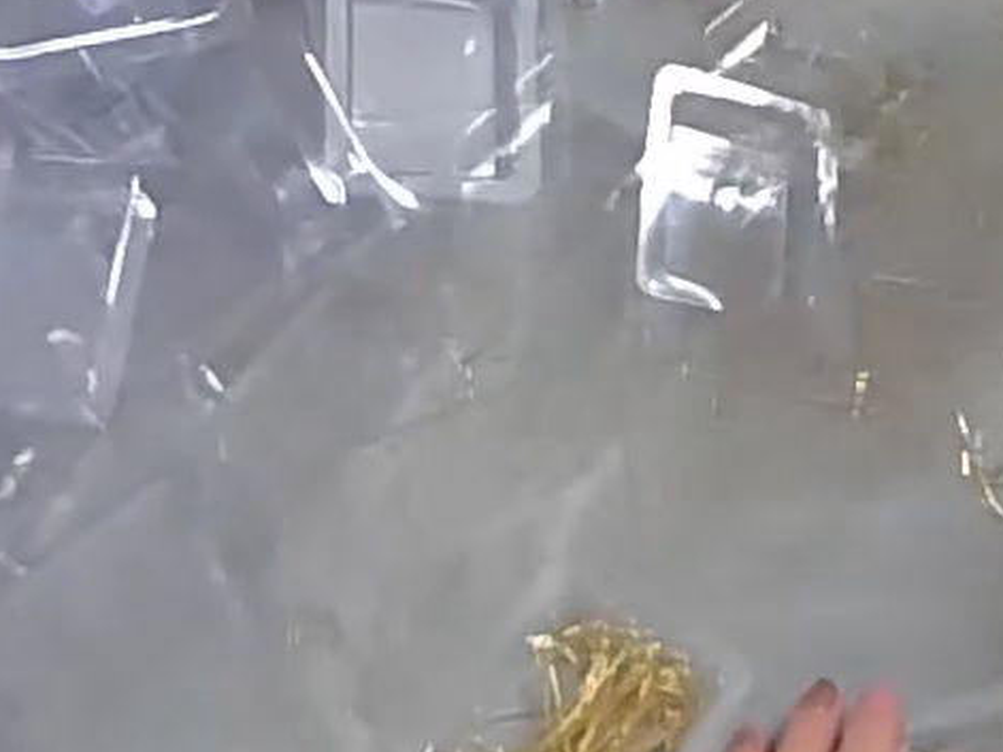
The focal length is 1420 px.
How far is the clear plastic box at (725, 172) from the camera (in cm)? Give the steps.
Edge pixels: (713, 71), (713, 312)
Real span ≈ 8.7 cm
Span in the image = 312 - 71 = 241 px
Distance from the camera = focal length · real span / span in the image = 1420 · 8.7 / 241 = 51.3 cm
